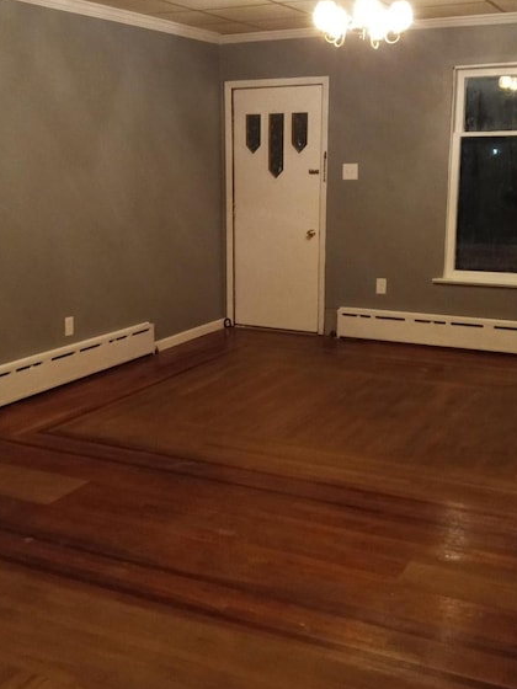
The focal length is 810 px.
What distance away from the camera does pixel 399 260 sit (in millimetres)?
6470

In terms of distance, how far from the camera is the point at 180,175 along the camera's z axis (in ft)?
21.0

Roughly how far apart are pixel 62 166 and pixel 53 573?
9.94ft

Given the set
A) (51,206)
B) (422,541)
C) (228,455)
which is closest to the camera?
(422,541)

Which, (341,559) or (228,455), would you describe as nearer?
(341,559)

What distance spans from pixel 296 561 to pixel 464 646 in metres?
0.72

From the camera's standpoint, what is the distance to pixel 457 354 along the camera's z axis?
20.3ft

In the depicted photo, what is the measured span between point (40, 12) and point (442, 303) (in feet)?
11.7

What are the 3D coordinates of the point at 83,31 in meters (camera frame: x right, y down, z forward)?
(-1.13, -2.02, 5.21)

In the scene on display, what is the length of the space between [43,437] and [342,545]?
6.32 feet

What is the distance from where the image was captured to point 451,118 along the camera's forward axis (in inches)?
240

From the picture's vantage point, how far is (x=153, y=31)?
5.86 metres

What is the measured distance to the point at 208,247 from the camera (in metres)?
6.88

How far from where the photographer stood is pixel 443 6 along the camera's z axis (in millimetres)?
5408

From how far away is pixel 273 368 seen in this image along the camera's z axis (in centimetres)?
576

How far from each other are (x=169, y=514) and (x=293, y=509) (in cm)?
53

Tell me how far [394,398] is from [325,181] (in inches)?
89.8

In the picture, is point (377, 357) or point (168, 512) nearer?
point (168, 512)

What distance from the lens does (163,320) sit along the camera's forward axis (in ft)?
20.9

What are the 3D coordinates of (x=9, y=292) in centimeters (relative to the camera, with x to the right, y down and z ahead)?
(-150, -32, 486)

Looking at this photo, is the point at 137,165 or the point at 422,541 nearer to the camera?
the point at 422,541

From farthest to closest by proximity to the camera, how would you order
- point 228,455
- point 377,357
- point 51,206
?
point 377,357
point 51,206
point 228,455

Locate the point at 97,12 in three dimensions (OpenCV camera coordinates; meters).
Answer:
(-1.05, -2.17, 5.28)
